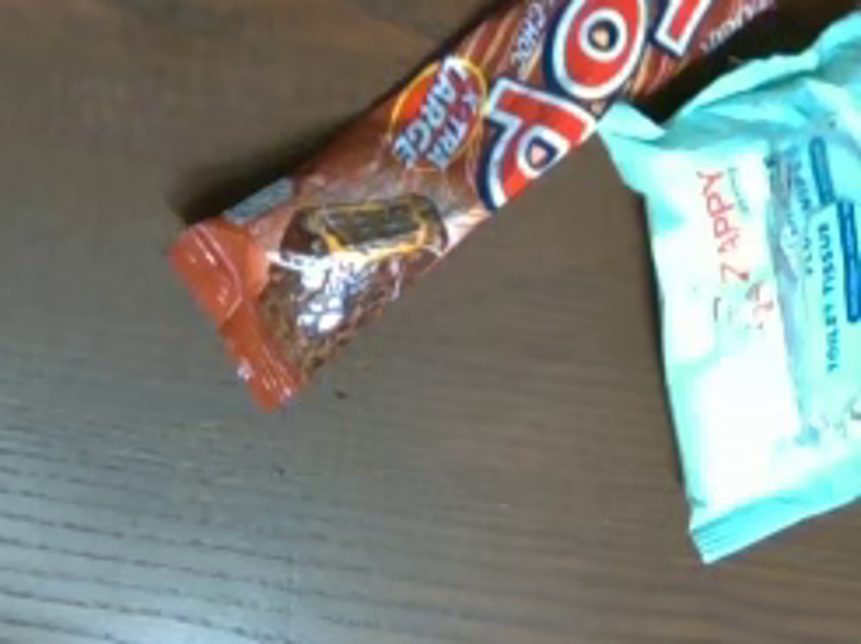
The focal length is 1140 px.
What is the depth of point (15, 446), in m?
0.30
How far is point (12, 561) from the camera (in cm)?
31.0
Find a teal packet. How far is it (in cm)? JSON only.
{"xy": [775, 176], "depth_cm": 27.9}
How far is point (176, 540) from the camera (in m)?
0.31
